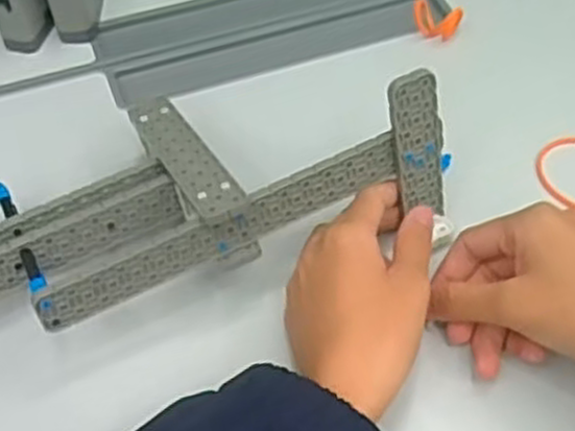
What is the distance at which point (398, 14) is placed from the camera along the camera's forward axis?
0.570 m

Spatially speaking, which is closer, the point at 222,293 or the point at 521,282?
the point at 521,282

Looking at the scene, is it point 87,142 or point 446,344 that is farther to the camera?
point 87,142

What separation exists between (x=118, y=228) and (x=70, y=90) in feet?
0.477

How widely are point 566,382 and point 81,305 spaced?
244 mm

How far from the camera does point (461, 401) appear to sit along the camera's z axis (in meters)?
0.398

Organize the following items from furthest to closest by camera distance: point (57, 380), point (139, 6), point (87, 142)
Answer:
point (139, 6) → point (87, 142) → point (57, 380)

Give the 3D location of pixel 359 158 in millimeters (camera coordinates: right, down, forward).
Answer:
(37, -29, 418)

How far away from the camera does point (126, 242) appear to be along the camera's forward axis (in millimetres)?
431

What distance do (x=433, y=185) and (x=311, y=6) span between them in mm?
202

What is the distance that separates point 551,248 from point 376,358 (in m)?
0.098

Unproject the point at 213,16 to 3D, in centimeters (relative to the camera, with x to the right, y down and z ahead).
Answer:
(-5.3, -14.1, 58.3)

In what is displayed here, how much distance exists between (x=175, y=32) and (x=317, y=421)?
1.111 feet

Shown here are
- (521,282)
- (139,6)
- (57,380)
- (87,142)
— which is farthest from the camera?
(139,6)

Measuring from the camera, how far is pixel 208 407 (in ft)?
1.142

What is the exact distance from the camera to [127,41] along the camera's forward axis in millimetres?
565

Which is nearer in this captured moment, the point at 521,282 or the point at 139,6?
the point at 521,282

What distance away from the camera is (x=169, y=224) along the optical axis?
0.434 meters

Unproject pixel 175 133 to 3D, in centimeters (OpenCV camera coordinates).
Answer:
(-6.1, -4.5, 44.4)

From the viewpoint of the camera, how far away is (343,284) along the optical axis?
1.196 feet

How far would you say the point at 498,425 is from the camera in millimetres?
391

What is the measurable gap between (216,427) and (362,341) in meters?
0.073

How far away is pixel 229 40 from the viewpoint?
56.7cm
